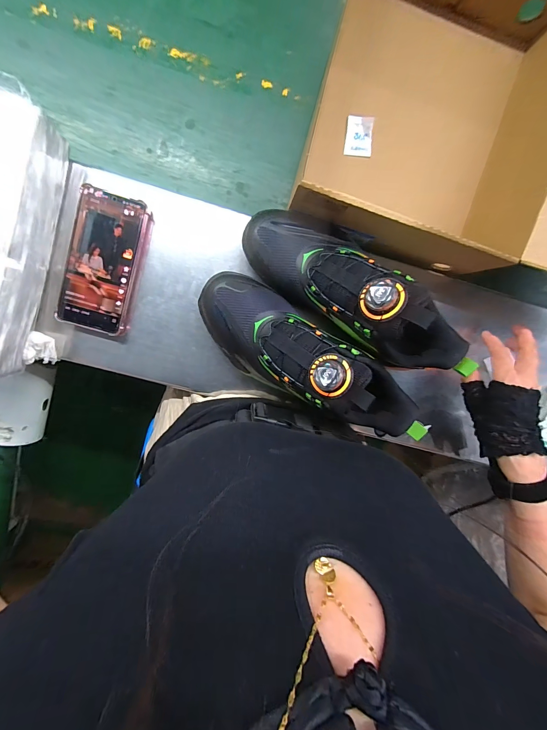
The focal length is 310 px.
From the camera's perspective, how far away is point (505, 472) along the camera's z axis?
0.337 metres

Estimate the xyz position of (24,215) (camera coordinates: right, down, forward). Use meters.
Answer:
(-0.264, -0.159, 0.323)

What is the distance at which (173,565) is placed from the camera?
160 millimetres

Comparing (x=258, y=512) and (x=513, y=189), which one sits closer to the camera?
(x=258, y=512)

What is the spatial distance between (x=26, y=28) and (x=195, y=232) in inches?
12.02

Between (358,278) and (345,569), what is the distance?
246mm

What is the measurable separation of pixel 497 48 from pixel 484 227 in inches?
10.02

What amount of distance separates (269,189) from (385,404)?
1.020 feet

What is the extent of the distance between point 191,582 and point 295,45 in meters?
0.567

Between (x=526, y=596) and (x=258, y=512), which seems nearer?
(x=258, y=512)

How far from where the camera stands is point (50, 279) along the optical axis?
0.385m

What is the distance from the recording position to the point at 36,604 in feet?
0.552

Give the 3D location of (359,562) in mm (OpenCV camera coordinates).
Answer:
(47, 108, 167)

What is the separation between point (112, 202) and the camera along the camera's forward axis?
0.362m

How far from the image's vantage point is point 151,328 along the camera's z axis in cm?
39.5

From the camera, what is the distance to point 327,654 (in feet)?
0.430

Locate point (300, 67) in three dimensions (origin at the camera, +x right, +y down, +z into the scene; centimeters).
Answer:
(3.4, -37.8, 38.8)

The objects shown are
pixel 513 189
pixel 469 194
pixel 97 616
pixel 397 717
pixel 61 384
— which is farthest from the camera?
pixel 61 384

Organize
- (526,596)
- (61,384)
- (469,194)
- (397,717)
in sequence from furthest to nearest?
(61,384), (469,194), (526,596), (397,717)

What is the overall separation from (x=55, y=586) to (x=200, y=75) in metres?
0.537

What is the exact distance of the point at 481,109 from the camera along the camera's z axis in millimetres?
416

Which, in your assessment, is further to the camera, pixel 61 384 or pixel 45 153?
pixel 61 384

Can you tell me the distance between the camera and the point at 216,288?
0.335m
